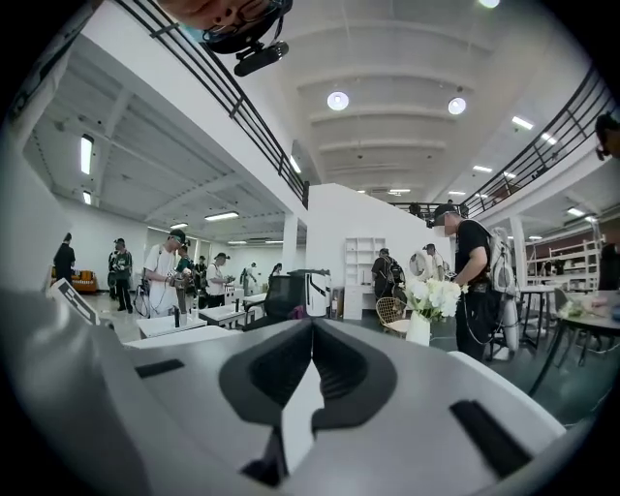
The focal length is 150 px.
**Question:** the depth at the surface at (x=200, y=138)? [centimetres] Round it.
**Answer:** It's roughly 117 cm from the lens.

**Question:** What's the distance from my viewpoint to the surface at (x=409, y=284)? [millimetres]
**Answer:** 378 mm or so.

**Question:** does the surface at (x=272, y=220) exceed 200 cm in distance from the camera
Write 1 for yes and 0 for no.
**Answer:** 1

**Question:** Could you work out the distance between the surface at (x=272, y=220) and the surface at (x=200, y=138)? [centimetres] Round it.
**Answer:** It comes to 326 cm.

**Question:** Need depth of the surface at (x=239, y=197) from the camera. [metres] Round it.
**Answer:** The camera is 3.24 m from the surface at (x=239, y=197).

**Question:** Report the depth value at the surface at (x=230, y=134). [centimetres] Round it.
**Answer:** I'd say 149 cm.

